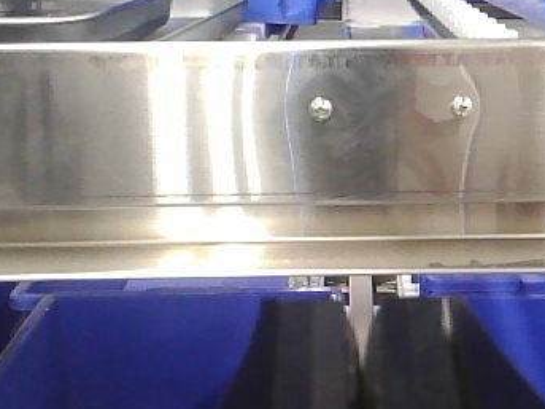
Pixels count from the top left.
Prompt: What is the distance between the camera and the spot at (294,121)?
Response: 11.7 inches.

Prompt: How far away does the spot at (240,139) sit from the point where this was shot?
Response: 11.9 inches.

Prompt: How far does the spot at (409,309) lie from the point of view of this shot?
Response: 4.2 inches.

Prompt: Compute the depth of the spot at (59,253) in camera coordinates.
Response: 12.7 inches.

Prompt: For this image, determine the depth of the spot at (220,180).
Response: 12.1 inches.

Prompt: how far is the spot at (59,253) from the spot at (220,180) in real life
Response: 2.8 inches.

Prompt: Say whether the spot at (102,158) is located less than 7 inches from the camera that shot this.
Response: No.

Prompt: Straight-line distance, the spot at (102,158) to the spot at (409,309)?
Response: 8.6 inches.

